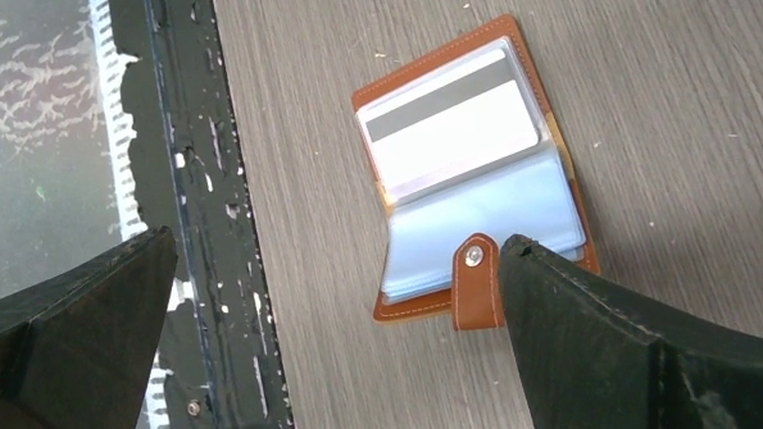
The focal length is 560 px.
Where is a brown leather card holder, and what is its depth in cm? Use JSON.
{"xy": [487, 205], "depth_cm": 27.1}
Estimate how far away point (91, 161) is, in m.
0.455
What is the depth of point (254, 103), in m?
0.379
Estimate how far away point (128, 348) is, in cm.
12.0
